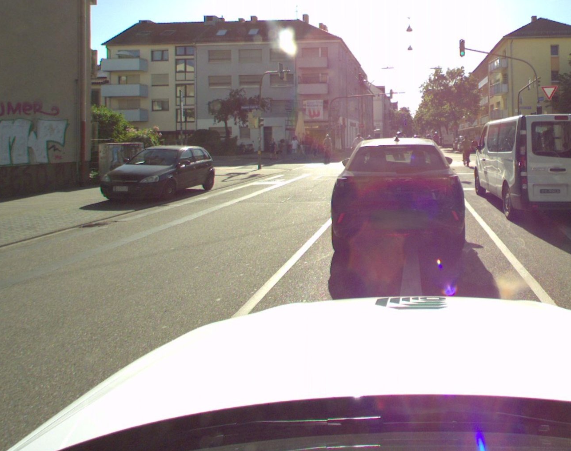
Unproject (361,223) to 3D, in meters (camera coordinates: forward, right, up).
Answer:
(5.50, 0.98, 0.01)

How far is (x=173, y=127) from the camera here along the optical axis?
169ft

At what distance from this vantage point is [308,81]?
4640 centimetres

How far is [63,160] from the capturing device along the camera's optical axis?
15.9 metres

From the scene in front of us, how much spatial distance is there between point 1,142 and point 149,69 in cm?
4077

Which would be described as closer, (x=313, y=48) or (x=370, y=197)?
(x=370, y=197)

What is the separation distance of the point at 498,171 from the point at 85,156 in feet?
45.5

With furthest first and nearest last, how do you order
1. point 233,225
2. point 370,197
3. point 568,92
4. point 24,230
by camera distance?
1. point 568,92
2. point 24,230
3. point 233,225
4. point 370,197

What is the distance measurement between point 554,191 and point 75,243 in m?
7.69

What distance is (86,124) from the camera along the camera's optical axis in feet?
54.2

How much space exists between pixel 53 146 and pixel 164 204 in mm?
5187

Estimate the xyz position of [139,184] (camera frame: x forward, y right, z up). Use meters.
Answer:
(12.43, -3.50, 1.13)

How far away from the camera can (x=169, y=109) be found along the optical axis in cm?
5127

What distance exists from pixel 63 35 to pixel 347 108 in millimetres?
38526

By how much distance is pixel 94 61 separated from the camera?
18006mm

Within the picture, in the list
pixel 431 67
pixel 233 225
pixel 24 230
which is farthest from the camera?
pixel 431 67

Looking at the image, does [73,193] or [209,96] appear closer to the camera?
[73,193]

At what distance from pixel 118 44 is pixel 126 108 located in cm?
696

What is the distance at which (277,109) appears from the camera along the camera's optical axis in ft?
157

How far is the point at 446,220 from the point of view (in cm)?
523

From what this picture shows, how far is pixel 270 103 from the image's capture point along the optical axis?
4438 centimetres

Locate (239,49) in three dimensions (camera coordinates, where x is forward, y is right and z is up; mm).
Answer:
(47692, -4918, 19007)
